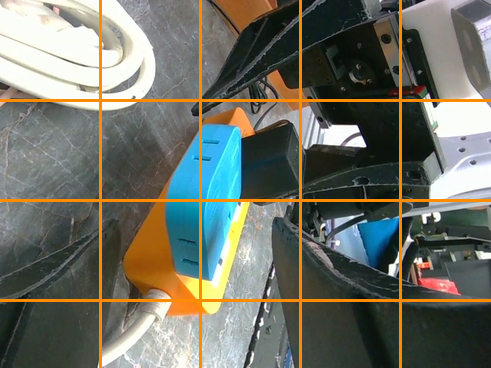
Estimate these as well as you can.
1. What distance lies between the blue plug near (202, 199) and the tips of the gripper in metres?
0.030
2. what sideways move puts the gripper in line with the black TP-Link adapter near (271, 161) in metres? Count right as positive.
0.040
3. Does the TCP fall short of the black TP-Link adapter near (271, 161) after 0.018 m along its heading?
yes
